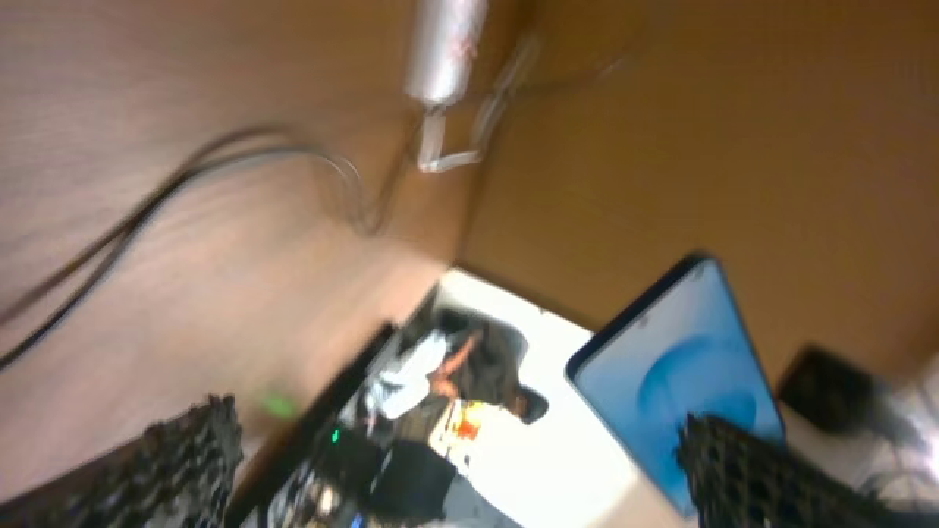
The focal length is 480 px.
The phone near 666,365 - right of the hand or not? yes
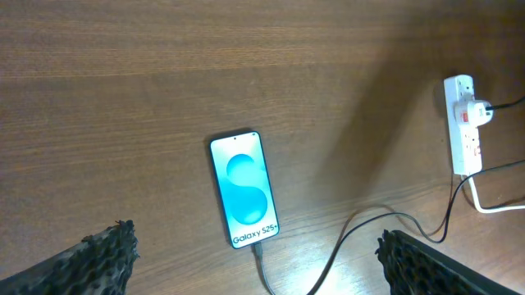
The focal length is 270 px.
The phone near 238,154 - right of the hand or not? no
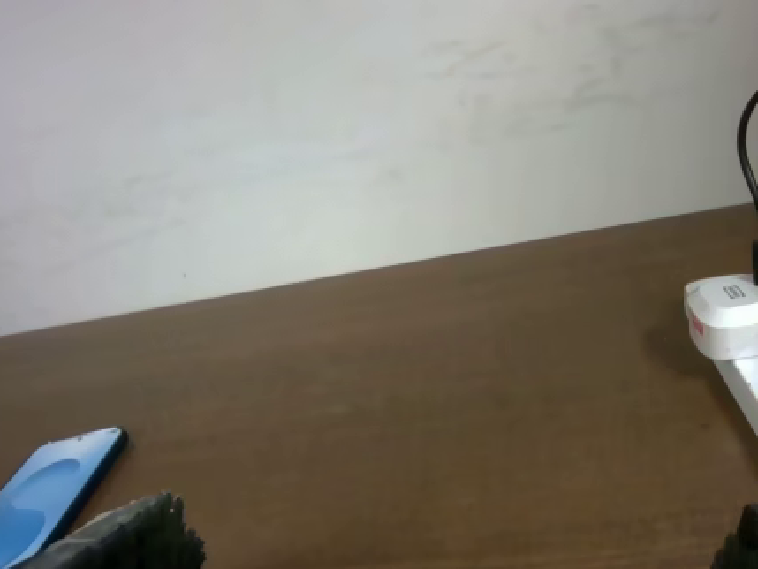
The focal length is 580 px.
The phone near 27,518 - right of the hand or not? no
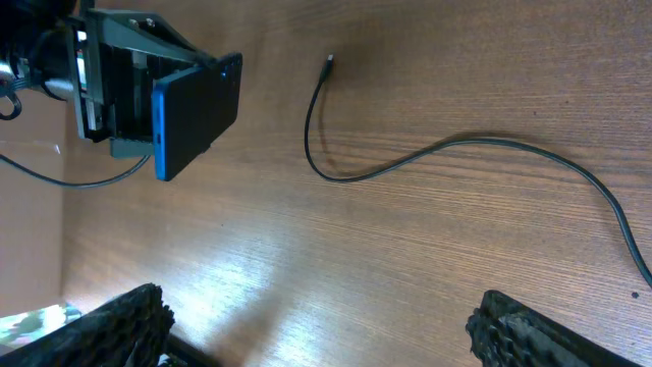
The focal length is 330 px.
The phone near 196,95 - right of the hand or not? no
